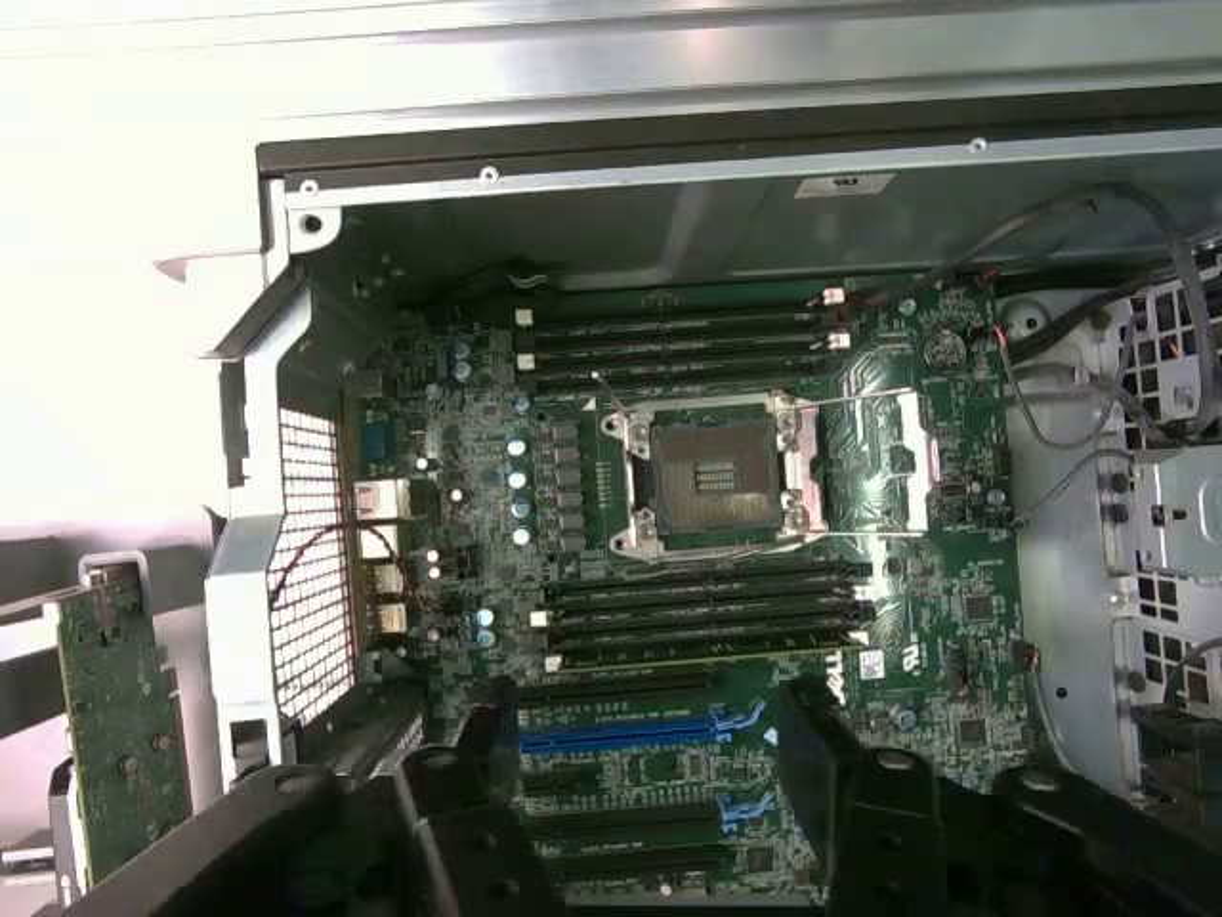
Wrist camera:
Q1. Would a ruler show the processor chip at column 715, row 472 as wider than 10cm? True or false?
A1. false

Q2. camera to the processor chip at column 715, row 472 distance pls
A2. approximately 35.4cm

